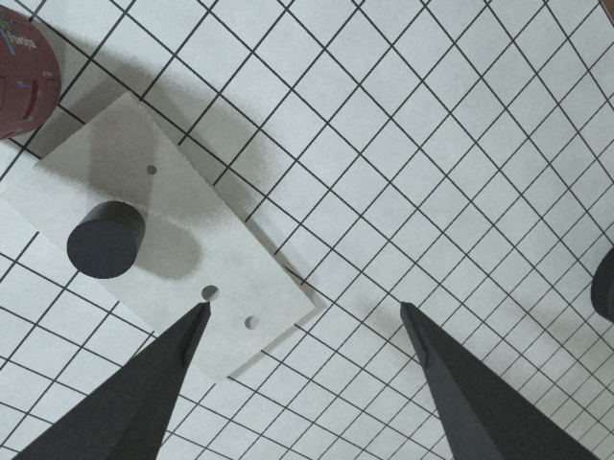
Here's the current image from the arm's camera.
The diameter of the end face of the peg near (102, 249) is 1.3 inches.
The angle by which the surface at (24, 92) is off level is 90 degrees.
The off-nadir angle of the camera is 23 degrees.
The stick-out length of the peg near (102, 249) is 1.4 inches.
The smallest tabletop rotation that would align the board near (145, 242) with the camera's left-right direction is 54 degrees.
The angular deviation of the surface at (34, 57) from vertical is 0 degrees.
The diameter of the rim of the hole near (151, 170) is 0.2 inches.
